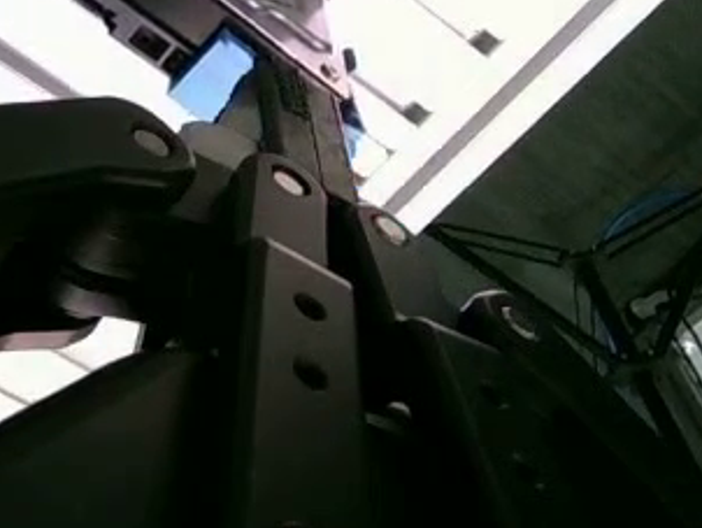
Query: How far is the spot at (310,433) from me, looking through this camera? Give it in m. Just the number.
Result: 0.079
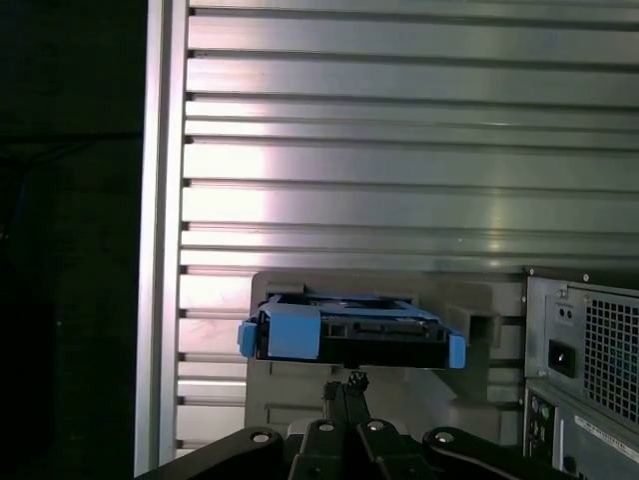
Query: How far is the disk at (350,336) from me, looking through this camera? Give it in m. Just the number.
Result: 0.206
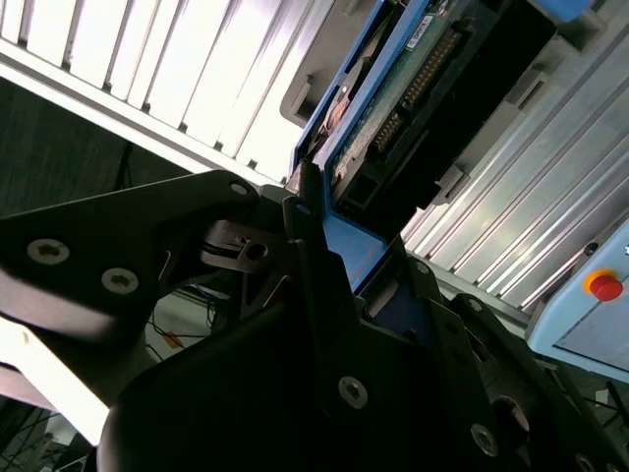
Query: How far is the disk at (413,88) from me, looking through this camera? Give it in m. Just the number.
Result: 0.116
